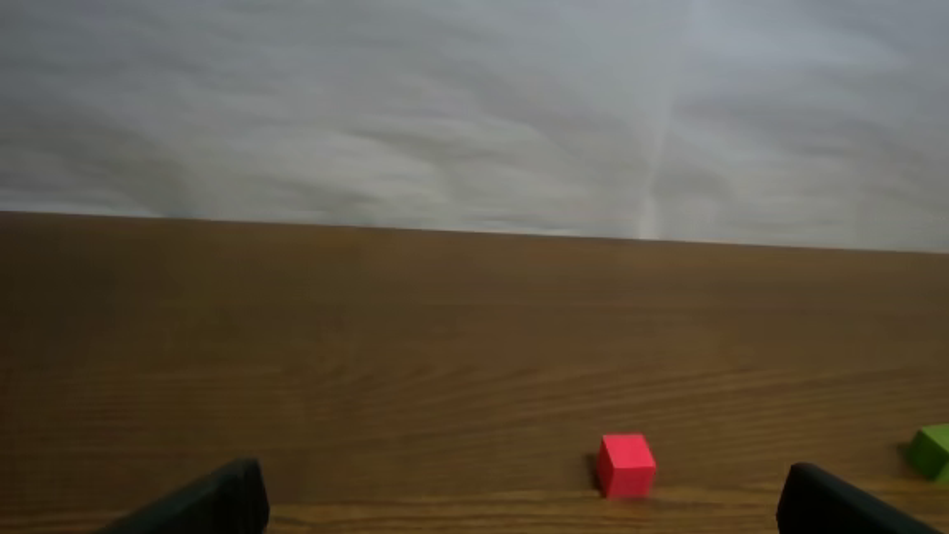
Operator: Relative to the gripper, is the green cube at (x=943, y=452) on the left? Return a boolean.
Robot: false
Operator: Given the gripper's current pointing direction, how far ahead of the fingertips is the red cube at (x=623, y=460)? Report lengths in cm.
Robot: The red cube at (x=623, y=460) is 17 cm ahead.
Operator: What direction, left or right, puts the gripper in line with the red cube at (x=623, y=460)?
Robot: Going by the photo, right.
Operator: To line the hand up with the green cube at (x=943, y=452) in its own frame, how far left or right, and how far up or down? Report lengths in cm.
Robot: It's 27 cm to the right and 18 cm down in the gripper's frame.
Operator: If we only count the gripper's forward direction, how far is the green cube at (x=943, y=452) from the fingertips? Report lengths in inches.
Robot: The green cube at (x=943, y=452): 9 in.
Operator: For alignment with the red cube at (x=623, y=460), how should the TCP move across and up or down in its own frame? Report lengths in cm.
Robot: Aligning the claw with the red cube at (x=623, y=460) in the gripper frame takes 5 cm to the right and 15 cm down.
